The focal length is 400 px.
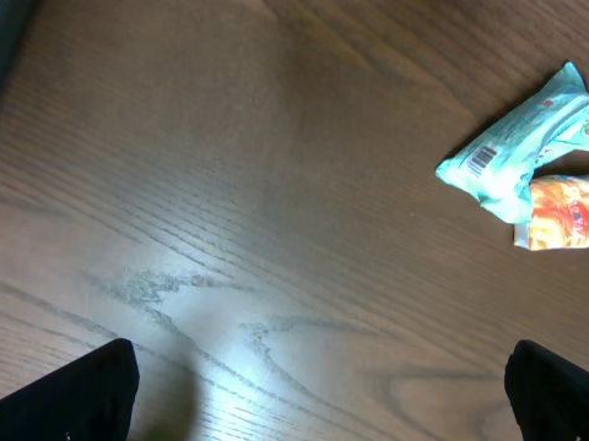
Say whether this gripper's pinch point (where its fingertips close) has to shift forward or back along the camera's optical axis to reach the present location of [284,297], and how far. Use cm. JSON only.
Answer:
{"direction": "forward", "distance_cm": 21.2}

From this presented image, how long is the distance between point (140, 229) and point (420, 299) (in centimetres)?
21.9

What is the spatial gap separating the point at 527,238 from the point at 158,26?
29.8cm

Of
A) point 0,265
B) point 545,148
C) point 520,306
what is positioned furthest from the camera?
point 520,306

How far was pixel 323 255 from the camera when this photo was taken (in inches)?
11.91

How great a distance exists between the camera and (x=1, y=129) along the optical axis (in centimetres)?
27.5

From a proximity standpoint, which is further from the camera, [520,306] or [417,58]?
[520,306]

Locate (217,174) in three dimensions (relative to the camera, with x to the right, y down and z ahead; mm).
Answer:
(-54, -33, 288)

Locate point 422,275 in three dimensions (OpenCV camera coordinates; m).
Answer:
(0.102, 0.043, 0.310)

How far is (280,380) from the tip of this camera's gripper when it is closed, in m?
0.243

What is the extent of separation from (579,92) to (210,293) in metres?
0.299

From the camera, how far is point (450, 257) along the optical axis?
0.309 meters

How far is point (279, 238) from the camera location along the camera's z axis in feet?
0.979

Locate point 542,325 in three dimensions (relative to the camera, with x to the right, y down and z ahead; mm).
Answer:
(212, 90, 324)

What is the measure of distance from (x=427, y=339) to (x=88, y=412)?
0.946 ft

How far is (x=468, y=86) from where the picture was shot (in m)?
0.286

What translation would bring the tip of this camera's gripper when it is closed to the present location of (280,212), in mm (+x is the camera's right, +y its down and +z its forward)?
(-15, -40, 200)

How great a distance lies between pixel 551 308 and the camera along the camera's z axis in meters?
0.322

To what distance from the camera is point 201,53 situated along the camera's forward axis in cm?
27.3

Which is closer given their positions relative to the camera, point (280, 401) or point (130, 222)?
point (130, 222)

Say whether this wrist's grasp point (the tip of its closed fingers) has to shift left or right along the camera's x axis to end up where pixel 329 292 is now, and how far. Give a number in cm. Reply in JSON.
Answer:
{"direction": "right", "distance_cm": 2.2}

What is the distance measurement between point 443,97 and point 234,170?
0.531ft

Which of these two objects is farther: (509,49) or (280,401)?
(280,401)

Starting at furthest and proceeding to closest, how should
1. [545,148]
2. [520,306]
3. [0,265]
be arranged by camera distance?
[520,306]
[0,265]
[545,148]

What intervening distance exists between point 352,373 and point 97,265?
211mm

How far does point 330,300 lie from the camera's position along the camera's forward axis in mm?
309

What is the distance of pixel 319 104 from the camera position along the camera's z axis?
0.928 ft
